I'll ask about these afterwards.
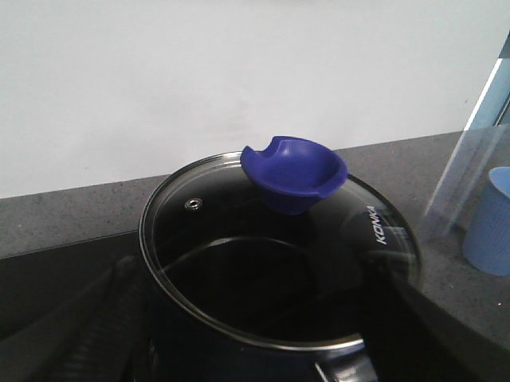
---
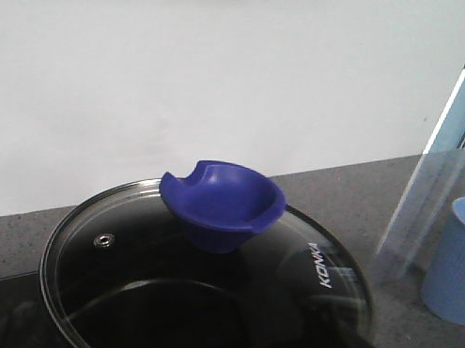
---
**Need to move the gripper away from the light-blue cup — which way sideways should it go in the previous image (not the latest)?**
left

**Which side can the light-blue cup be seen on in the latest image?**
right

